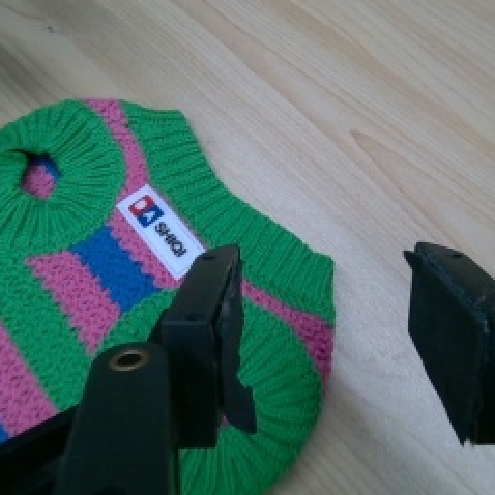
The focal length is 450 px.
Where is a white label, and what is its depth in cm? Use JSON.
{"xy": [162, 230], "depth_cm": 15.9}
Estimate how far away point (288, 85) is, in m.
0.204
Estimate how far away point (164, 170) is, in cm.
17.2
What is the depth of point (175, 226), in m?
0.160
